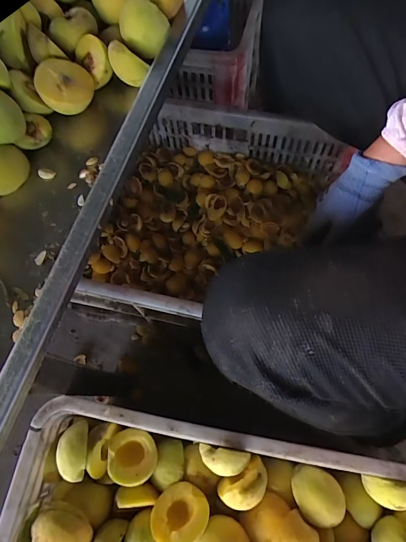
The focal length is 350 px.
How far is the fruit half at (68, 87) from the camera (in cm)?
43.0
